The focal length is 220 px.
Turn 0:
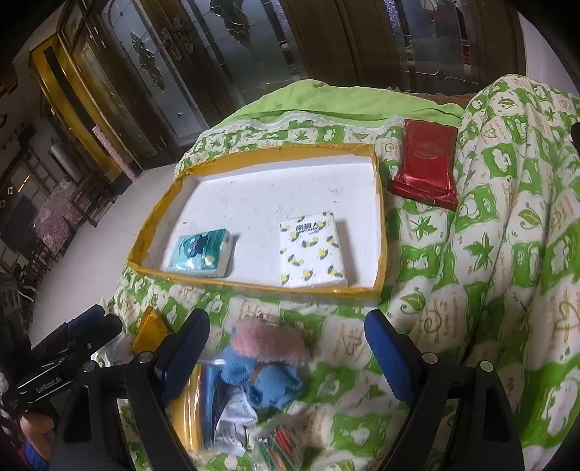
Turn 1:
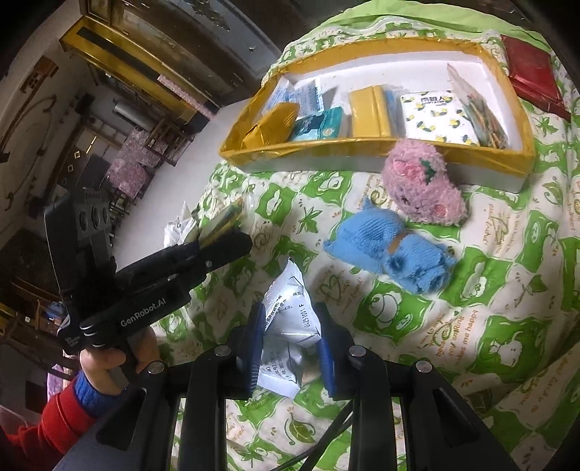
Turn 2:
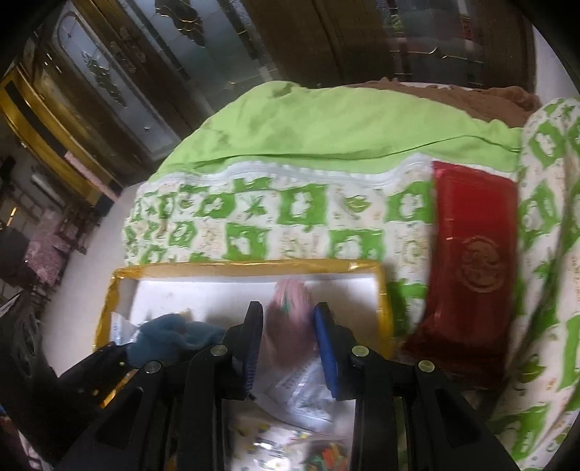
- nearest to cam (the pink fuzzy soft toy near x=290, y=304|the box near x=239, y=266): the pink fuzzy soft toy
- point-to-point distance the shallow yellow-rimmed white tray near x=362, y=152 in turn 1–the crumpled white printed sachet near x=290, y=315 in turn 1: 4.6 in
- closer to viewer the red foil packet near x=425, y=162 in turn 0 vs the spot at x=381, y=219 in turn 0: the spot at x=381, y=219 in turn 0
